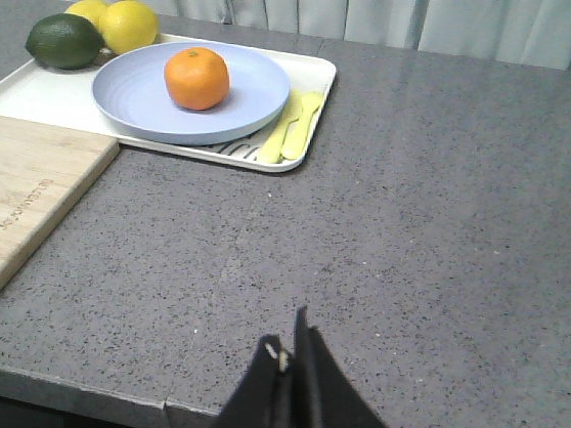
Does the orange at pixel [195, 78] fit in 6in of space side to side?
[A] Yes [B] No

[A] Yes

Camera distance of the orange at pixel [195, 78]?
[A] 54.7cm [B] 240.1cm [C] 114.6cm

[A] 54.7cm

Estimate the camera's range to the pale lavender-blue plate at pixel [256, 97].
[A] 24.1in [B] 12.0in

[A] 24.1in

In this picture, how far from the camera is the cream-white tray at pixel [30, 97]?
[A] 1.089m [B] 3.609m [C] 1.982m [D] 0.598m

[D] 0.598m

